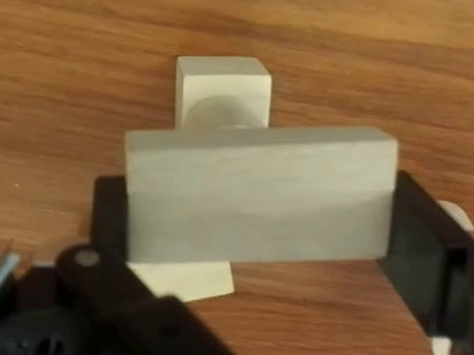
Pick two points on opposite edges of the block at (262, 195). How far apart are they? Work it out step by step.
True size ≈ 6.0 cm
Opposite edges: (127, 195), (394, 195)
Size in pixels = 394 - 127 = 267 px
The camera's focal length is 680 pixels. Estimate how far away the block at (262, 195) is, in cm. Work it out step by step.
Depth = focal length · true size / size in pixels = 680 · 6.0 / 267 = 15.3 cm
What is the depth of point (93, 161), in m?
0.279
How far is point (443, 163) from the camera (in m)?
0.281
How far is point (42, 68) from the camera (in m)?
0.265
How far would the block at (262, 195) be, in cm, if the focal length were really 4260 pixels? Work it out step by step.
Depth = focal length · true size / size in pixels = 4260 · 6.0 / 267 = 95.7 cm
